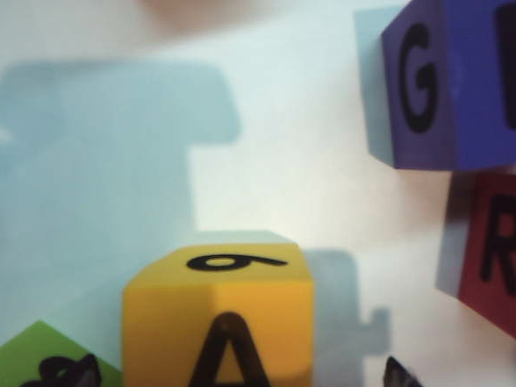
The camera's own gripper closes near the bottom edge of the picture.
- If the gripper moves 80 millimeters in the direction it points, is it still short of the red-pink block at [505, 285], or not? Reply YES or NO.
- NO
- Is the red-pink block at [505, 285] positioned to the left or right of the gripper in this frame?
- right
